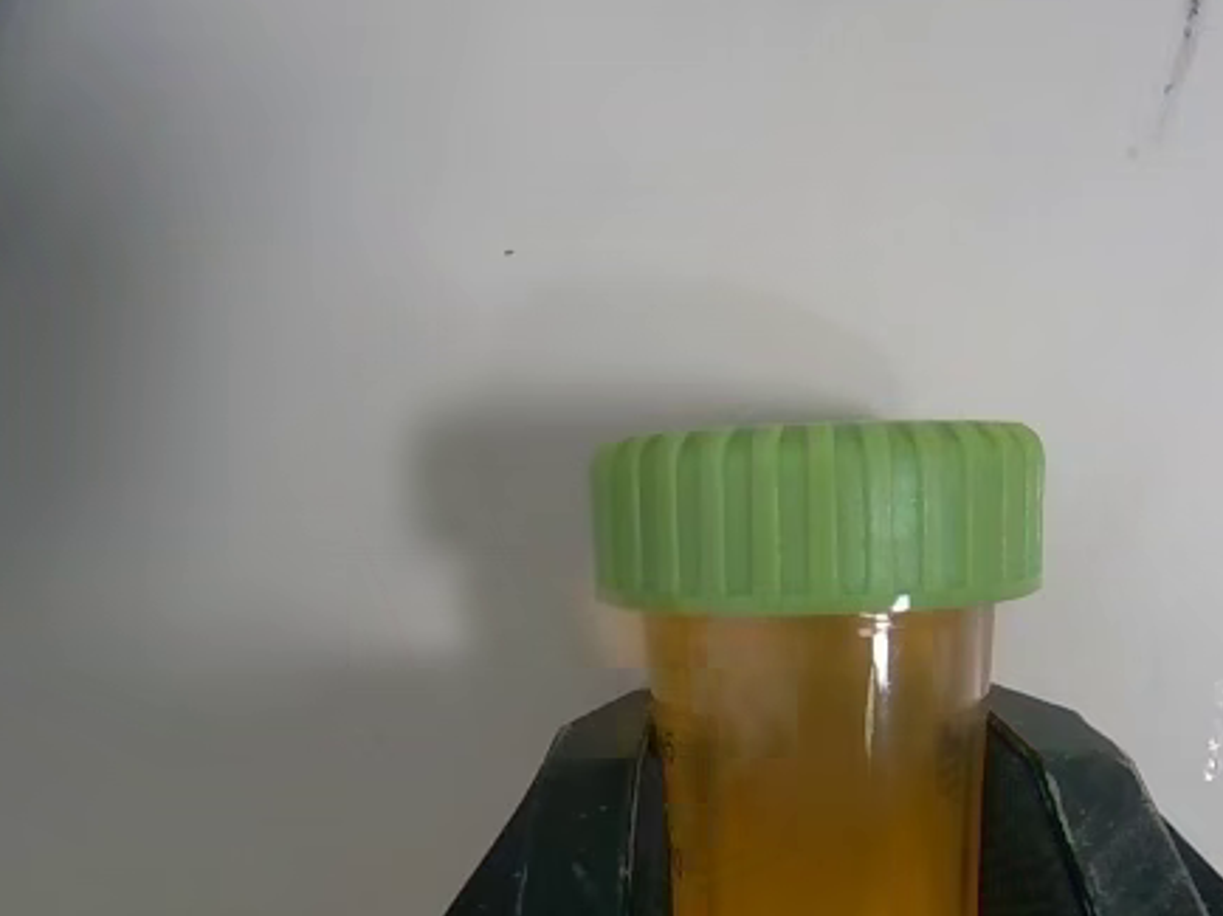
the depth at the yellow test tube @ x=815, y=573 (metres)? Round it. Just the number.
0.08

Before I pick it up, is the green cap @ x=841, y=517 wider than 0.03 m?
nope

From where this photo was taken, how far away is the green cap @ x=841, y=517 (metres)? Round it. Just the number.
0.08

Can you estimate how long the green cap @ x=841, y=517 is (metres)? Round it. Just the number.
0.03

